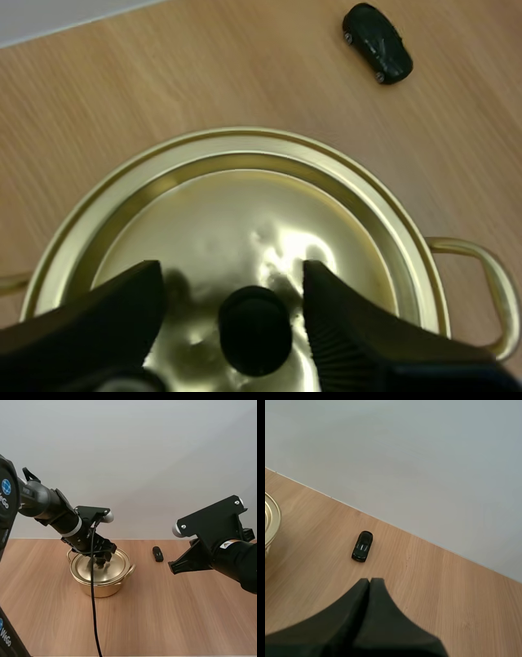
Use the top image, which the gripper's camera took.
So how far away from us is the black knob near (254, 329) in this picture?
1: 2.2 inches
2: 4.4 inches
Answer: 2
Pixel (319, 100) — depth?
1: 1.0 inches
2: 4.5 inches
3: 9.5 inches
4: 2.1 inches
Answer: 3
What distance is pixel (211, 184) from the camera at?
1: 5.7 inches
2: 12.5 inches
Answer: 1
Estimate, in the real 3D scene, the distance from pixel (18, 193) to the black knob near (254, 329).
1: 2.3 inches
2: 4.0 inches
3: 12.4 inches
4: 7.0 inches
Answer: 4
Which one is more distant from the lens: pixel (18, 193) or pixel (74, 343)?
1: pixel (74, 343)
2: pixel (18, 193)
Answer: 2
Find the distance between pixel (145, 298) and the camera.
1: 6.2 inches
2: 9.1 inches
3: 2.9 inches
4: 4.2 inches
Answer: 4
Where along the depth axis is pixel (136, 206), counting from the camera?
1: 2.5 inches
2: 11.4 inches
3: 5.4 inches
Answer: 3
